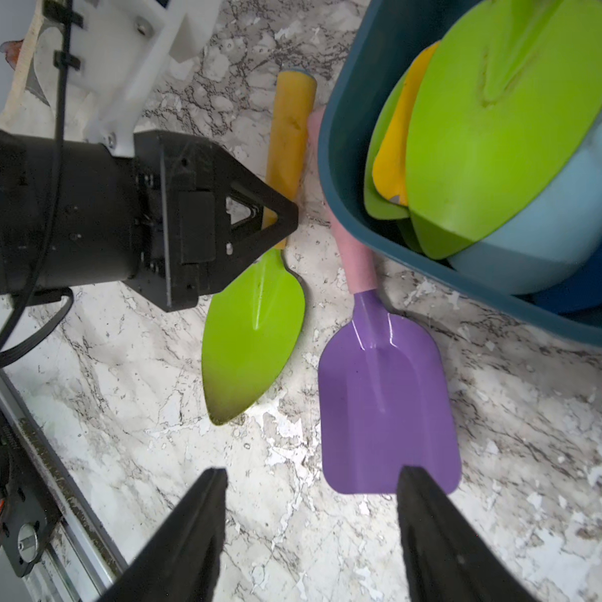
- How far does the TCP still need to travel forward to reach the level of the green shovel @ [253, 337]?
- ~13.1 centimeters.
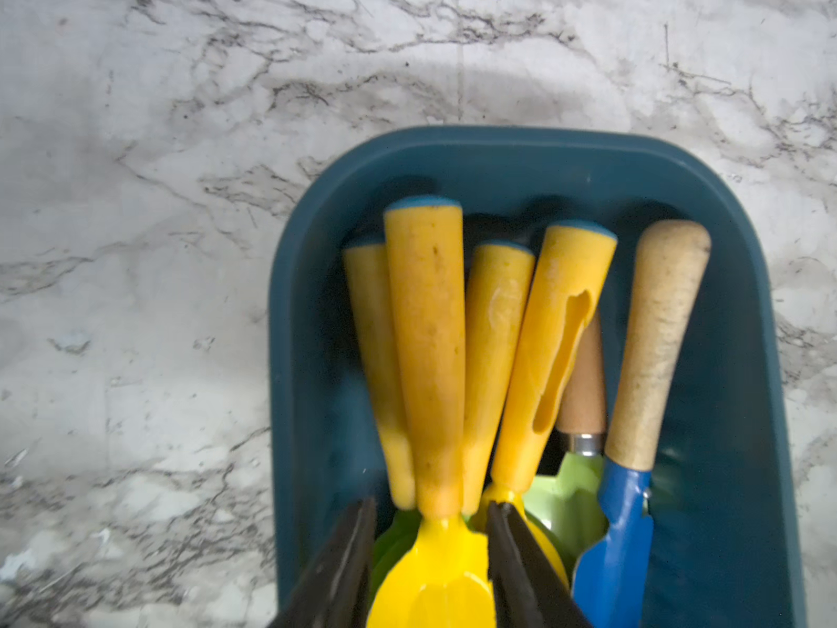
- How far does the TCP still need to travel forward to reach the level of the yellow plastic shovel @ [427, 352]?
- ~3.1 centimeters.
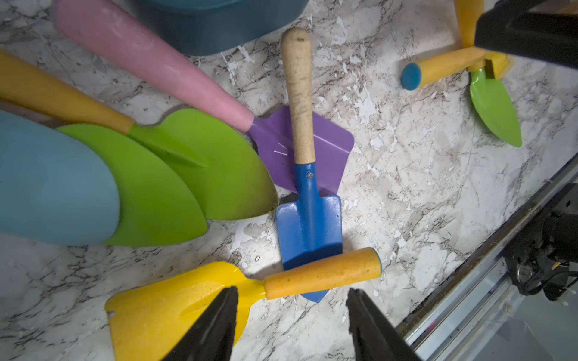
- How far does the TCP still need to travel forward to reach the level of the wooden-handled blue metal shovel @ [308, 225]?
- ~8.1 centimeters.
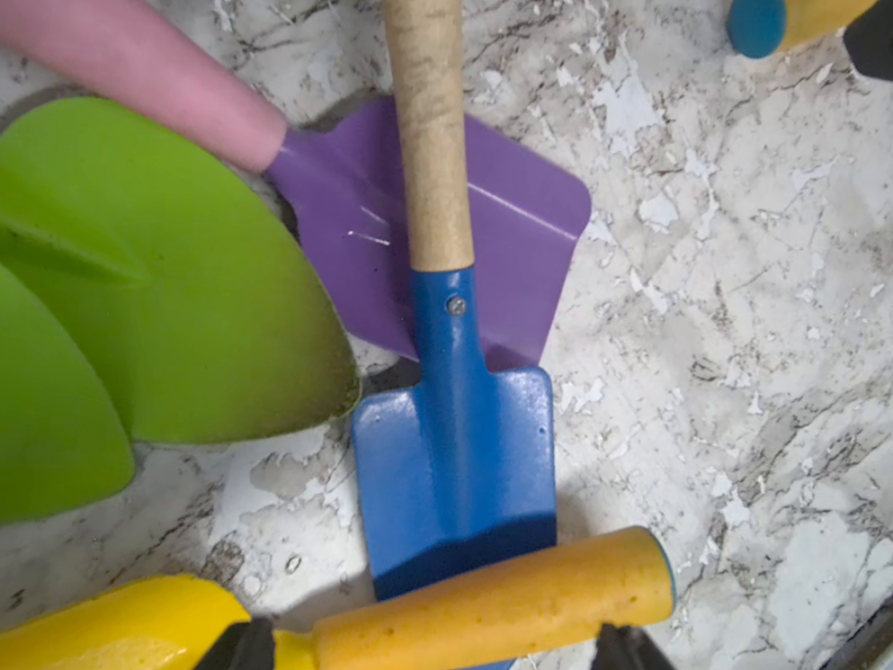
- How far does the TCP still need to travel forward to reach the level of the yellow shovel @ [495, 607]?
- ~4.8 centimeters.
